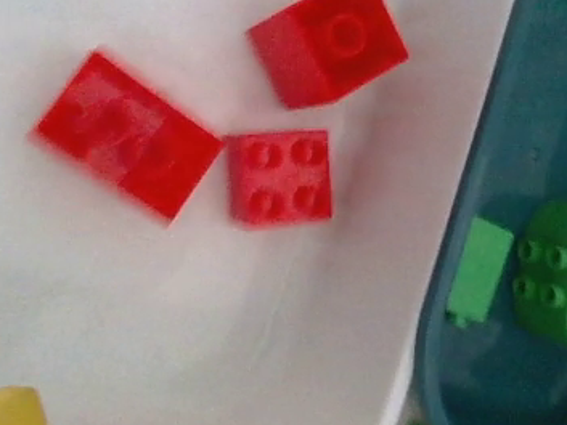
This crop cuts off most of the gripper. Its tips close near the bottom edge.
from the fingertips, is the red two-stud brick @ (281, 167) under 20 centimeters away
yes
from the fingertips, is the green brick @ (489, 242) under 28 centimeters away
yes
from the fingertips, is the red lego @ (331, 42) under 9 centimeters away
no
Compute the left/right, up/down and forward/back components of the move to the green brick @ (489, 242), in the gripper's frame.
right by 6.9 centimeters, down by 6.0 centimeters and forward by 14.7 centimeters
